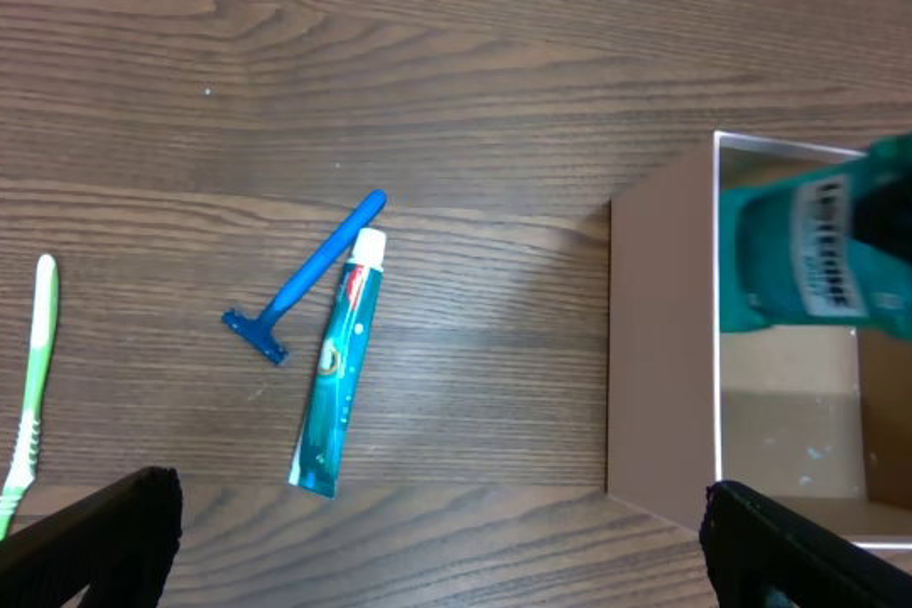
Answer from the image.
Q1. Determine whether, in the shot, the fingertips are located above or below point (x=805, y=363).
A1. Below.

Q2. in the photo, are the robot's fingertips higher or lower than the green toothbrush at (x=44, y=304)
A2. Lower.

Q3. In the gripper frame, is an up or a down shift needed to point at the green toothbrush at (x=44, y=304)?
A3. Down.

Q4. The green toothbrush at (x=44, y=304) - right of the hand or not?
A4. No.

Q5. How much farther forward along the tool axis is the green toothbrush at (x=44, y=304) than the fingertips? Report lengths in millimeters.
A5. 183 mm.

